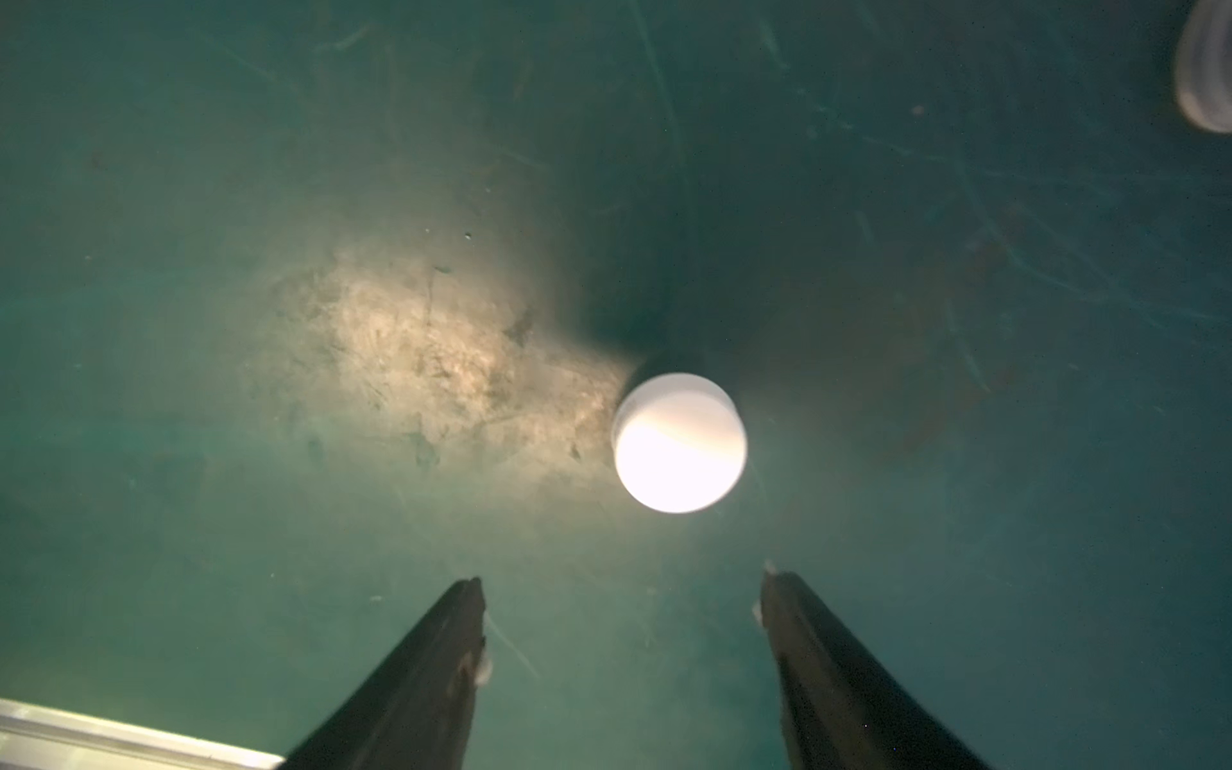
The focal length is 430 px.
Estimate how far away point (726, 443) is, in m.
0.128
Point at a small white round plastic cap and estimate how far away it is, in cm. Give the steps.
Location: (677, 428)
Opposite edges: (614, 453), (744, 432)
Size in pixels = sqrt((744 - 614)^2 + (453 - 432)^2) = 132 px
Real size ≈ 3.9 cm
Depth = focal length * real size / size in pixels = 430 * 3.9 / 132 = 12.7 cm
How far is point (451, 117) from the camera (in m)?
0.107
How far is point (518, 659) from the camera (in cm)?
16.9
